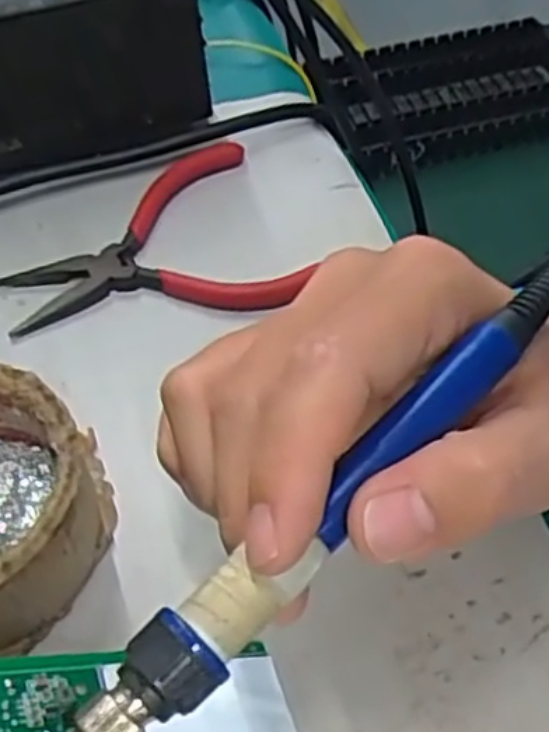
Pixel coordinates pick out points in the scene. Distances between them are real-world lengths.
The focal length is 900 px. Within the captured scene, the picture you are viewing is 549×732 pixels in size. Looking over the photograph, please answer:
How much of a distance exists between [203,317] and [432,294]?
0.549 feet

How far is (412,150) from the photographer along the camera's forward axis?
81.2 cm

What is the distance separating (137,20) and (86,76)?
0.106 feet

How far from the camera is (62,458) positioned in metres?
0.266

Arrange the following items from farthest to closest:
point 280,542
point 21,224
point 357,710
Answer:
point 21,224 > point 357,710 > point 280,542

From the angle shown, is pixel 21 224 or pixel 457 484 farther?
pixel 21 224

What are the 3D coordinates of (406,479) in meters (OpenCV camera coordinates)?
(0.028, 0.024, 0.191)

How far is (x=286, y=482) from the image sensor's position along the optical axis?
7.11 inches

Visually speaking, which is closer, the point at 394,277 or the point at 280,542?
the point at 280,542

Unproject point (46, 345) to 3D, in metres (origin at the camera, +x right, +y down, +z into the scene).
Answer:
(-0.087, -0.007, 0.350)

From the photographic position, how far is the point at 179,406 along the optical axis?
0.223 meters

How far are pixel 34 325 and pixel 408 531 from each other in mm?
208

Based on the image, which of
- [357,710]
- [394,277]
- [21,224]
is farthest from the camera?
[21,224]

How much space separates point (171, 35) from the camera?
1.247 ft

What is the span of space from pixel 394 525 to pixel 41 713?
0.335 feet

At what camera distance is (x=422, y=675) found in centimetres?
27.2

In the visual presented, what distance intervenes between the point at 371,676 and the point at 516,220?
1.951ft

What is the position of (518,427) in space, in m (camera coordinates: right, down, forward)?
(0.056, 0.014, 0.205)

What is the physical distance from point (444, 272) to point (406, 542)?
65mm

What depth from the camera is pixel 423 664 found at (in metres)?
0.274

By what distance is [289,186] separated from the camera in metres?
0.406

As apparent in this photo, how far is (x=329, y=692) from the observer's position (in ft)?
0.879
